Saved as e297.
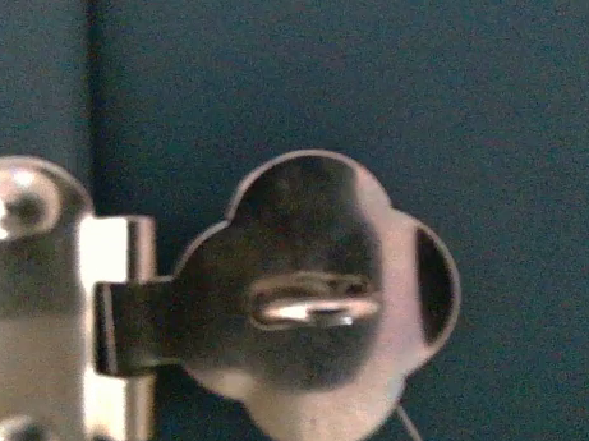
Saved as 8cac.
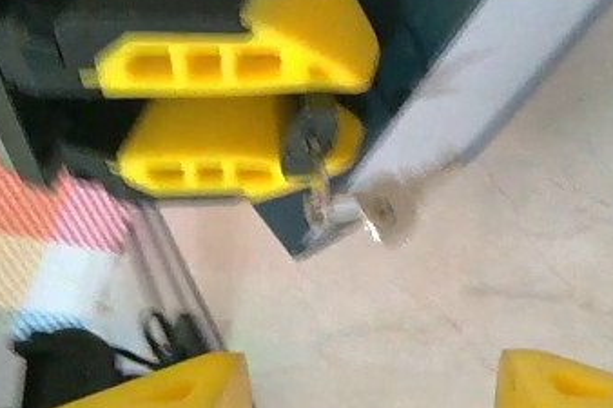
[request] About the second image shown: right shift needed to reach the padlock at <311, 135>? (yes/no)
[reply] no
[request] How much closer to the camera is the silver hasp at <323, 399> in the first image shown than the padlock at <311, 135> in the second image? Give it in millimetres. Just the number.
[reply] 82
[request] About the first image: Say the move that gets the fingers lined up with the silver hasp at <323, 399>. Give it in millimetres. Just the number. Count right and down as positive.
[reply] [6, -5]
